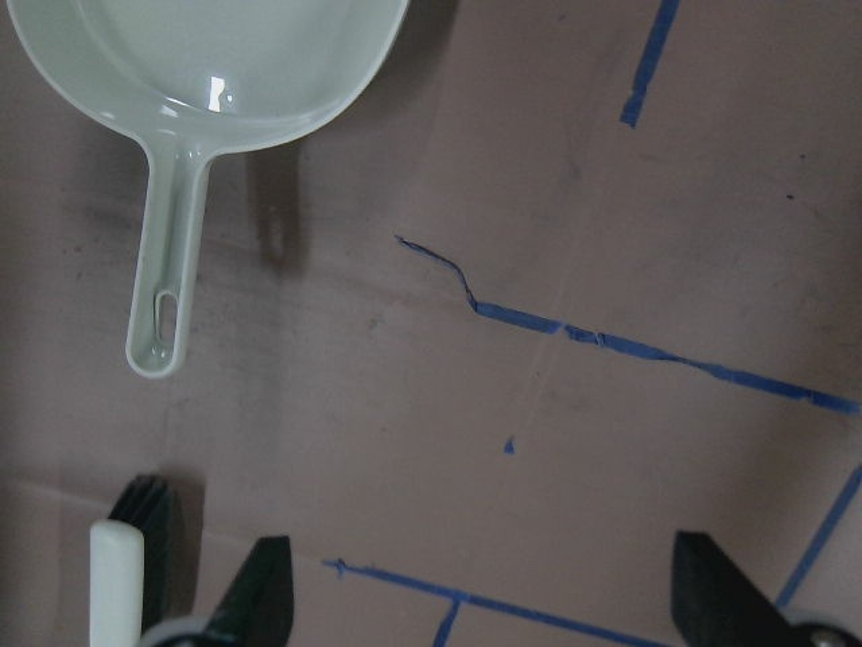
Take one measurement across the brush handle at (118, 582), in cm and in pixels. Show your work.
Actual span: about 3.8 cm
Edges: (91, 582), (143, 583)
Span in the image = sqrt((143 - 91)^2 + (583 - 582)^2) = 52 px
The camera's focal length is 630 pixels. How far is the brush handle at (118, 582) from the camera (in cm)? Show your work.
Depth = focal length * actual span / span in the image = 630 * 3.8 / 52 = 46.0 cm
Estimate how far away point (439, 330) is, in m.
0.43
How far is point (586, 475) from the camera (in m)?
0.46
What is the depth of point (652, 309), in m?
0.41
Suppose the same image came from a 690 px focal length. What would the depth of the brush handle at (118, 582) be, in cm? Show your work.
Depth = focal length * actual span / span in the image = 690 * 3.8 / 52 = 50.4 cm
